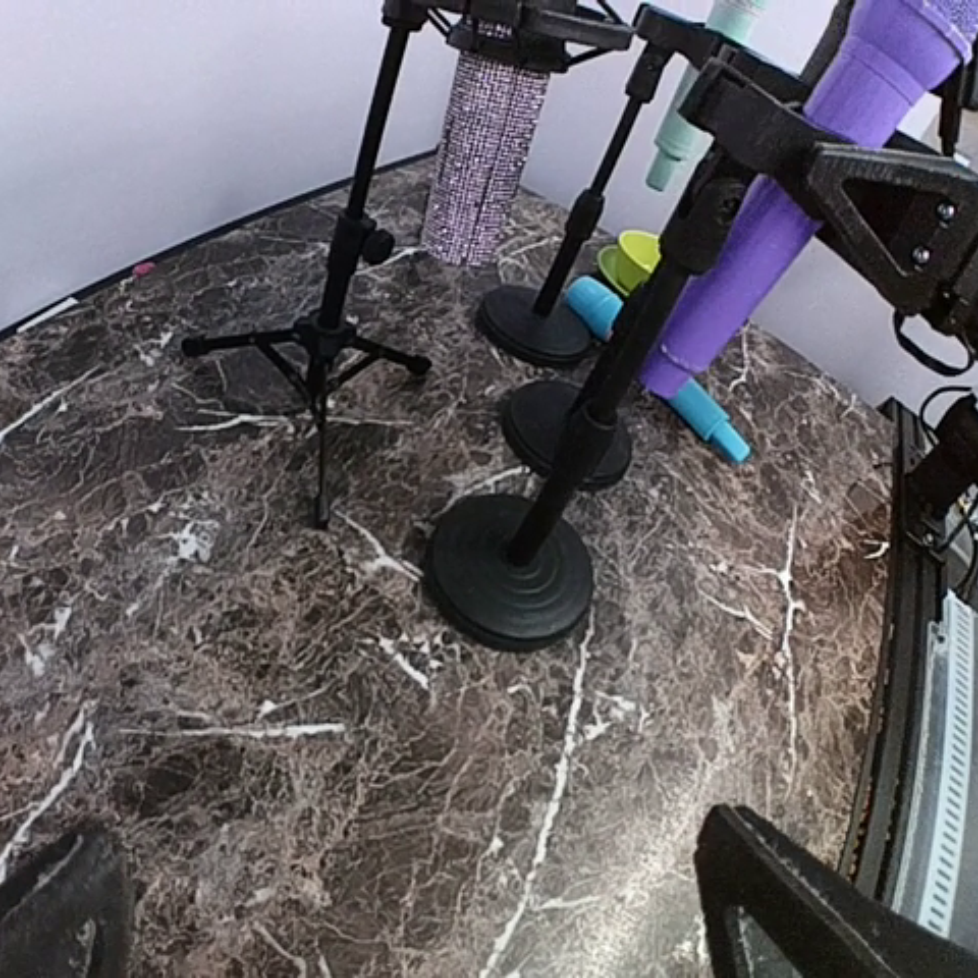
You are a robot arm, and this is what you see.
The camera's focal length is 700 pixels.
What's the approach distance from the fingertips to the purple microphone at pixel (x=903, y=45)? (Unit: millimetres) Answer: 157 mm.
How far is the thin stand at pixel (x=320, y=335) beyond where the jaws currently end, along the gripper axis? (Unit: millimetres) Answer: 377 mm.
Work out how far left or right the thin stand at pixel (x=320, y=335) is from the claw. (Unit: millimetres) Answer: Left: 56 mm.
How far across, left or right, is the purple microphone at pixel (x=903, y=45) from the jaws? (Unit: millimetres) Answer: Right: 176 mm.
